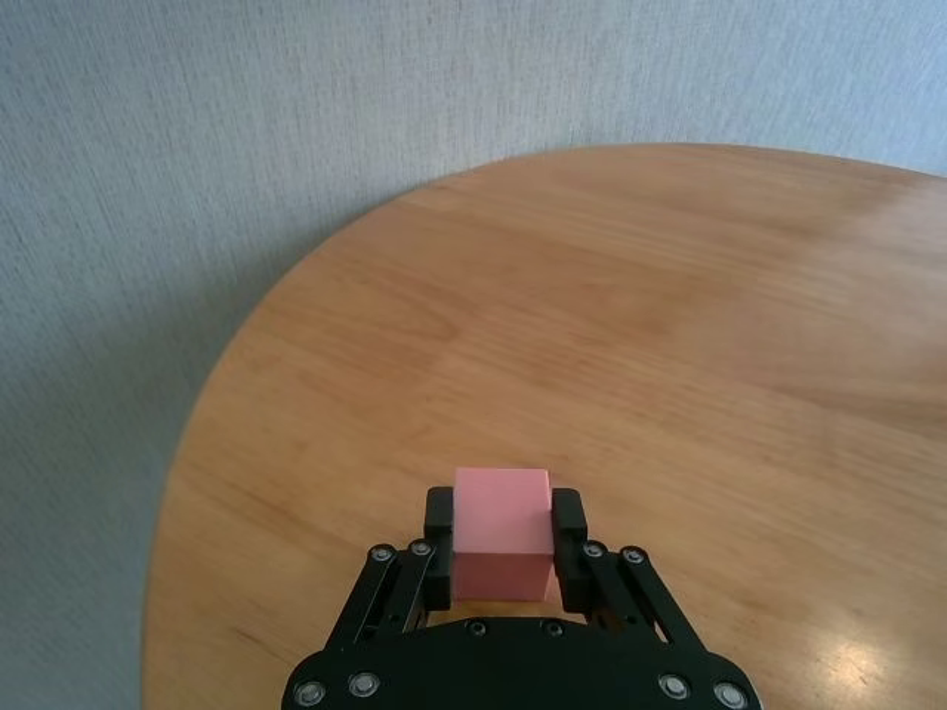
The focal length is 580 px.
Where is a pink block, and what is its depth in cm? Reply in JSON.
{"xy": [500, 503], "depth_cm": 17.5}
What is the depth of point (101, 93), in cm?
27.9
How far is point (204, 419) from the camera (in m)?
0.24
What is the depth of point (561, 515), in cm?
16.1
